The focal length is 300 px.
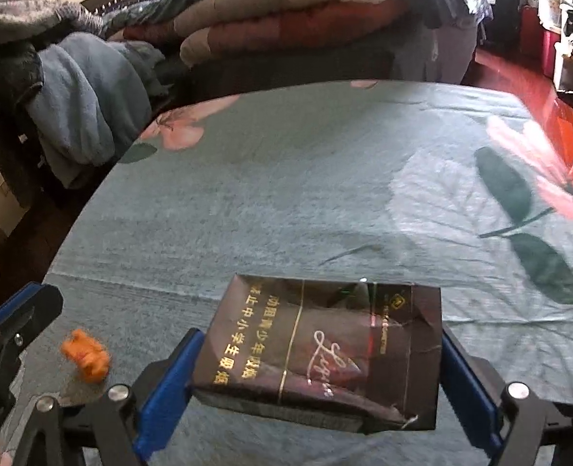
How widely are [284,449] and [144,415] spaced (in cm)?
9.2

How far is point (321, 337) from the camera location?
0.097 metres

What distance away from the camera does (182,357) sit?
0.301 feet

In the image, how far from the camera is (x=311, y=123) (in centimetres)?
30.1

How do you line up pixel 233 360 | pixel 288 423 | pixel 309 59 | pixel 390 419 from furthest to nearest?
pixel 309 59
pixel 288 423
pixel 233 360
pixel 390 419

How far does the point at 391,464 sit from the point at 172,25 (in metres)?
0.962

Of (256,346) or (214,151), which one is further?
(214,151)

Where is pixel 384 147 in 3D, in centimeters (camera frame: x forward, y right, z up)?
(25.0, 8.6, 7.8)

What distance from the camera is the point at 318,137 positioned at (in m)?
0.280

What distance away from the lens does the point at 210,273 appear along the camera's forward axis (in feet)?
0.670

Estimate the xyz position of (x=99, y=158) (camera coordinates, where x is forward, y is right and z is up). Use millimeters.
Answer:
(527, -399, 160)

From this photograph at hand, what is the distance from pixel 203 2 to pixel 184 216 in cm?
63.5

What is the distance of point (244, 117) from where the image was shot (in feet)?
1.129

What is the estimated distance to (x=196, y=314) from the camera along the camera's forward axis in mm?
186

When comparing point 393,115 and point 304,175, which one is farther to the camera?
point 393,115

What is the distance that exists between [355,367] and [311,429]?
0.069 metres

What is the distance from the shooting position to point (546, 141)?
0.717 feet

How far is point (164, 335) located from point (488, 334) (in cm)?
20.1

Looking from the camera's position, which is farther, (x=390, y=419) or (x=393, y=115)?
(x=393, y=115)

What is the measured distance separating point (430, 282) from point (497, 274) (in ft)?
0.156

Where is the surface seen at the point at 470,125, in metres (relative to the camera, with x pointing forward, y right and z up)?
(0.253, 0.187, 0.116)

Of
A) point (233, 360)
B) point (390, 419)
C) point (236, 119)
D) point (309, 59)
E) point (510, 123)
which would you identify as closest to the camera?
point (390, 419)

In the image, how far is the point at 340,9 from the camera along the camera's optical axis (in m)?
0.393
